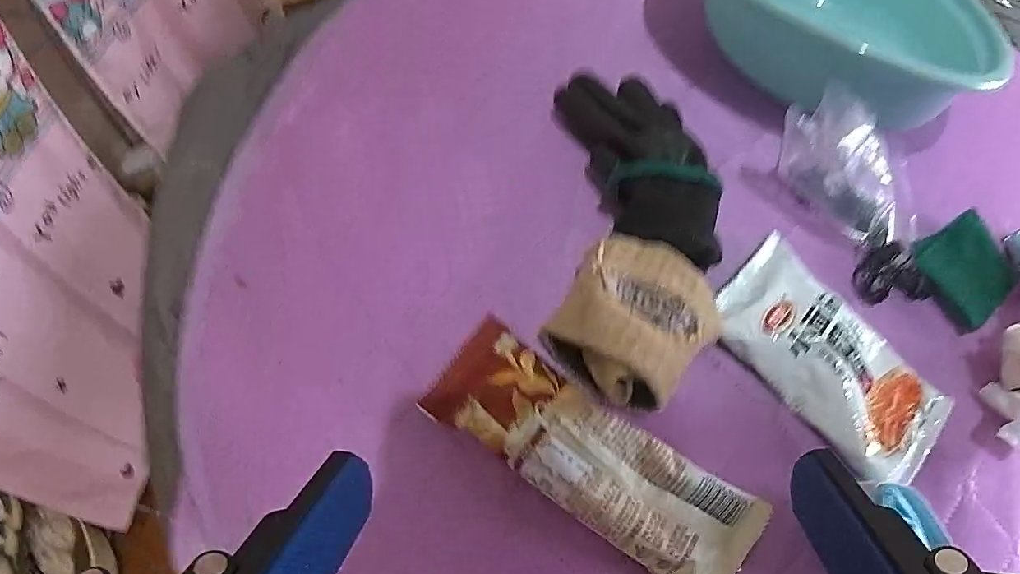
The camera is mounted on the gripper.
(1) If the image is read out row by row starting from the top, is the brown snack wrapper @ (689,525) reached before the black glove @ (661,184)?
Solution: no
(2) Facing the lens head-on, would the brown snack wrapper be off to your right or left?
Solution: left
